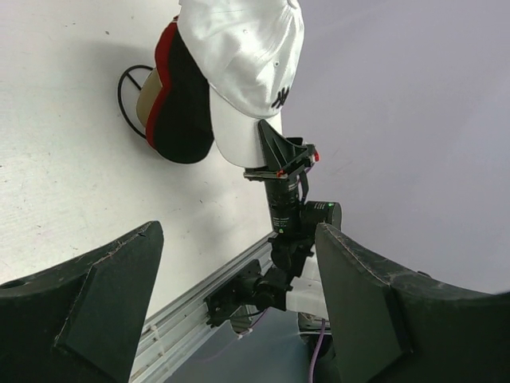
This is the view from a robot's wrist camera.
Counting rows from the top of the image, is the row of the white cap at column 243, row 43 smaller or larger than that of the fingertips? Smaller.
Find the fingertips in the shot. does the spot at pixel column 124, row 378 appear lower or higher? Lower.
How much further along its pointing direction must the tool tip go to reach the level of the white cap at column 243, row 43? 0.321 meters.
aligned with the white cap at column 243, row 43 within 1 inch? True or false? False.
